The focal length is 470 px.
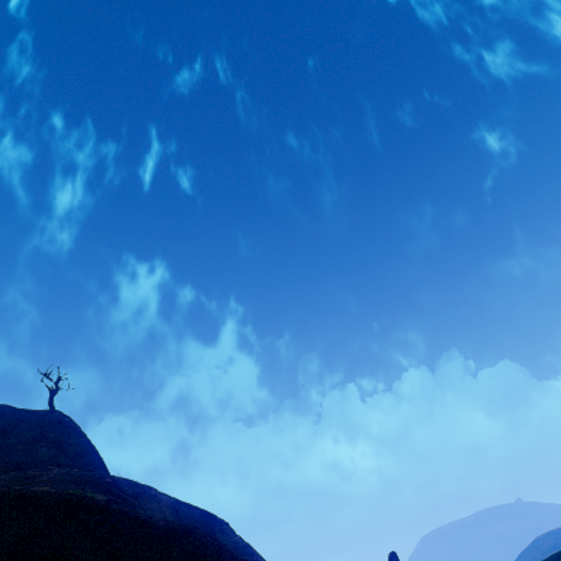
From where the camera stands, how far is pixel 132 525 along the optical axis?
11.9m

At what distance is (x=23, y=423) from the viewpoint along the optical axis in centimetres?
3356

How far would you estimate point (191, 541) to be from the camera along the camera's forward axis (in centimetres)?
1159

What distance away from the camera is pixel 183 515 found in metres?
28.3

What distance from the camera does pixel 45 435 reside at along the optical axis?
31.6m

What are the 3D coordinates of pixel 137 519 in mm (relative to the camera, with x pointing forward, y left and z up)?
(12277, 3744, -6403)

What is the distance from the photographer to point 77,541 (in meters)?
10.5

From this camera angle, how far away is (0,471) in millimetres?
26372

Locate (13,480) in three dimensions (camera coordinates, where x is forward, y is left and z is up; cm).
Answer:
(1921, 1061, -814)

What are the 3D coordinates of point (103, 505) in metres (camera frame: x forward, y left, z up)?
(12.62, 4.71, -6.13)

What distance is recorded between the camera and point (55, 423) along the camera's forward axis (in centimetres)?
3295

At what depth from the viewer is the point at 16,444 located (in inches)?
1170
